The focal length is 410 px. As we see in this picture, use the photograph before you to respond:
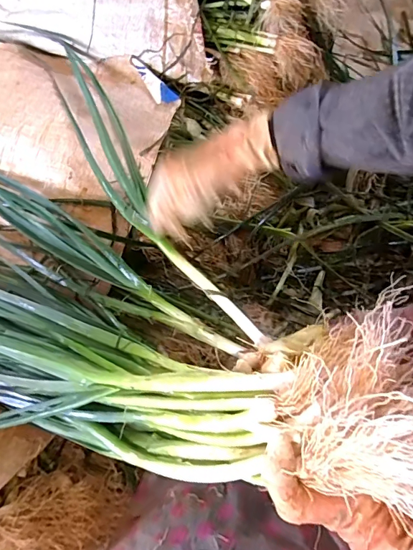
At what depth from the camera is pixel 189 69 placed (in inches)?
25.19

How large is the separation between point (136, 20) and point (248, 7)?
186 millimetres

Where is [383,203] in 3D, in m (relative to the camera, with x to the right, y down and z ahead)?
(0.315, -0.131, 0.737)

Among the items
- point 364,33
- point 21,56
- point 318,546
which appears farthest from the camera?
point 364,33

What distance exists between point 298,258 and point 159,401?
41.6 cm

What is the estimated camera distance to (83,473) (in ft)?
1.809

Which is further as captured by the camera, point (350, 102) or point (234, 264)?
point (234, 264)

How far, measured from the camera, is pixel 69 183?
0.603 meters

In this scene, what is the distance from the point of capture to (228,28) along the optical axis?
0.629m

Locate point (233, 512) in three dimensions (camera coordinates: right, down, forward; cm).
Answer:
(2.2, 20.6, 39.6)

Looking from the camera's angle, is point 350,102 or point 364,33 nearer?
point 350,102

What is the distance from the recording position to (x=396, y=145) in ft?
1.123

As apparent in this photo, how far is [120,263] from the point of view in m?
0.520

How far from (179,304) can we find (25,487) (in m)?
0.278

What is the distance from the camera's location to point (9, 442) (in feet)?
1.699

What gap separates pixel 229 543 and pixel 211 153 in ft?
1.170

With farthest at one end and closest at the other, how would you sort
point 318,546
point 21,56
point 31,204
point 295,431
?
point 21,56, point 31,204, point 318,546, point 295,431

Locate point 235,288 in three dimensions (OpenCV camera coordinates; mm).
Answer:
(44, 18, 649)

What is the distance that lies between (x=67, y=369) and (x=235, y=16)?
1.951 ft

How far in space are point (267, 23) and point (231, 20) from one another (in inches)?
2.63

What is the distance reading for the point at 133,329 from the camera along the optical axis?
0.600m

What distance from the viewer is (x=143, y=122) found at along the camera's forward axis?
24.20 inches

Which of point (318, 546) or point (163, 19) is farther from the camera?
point (163, 19)
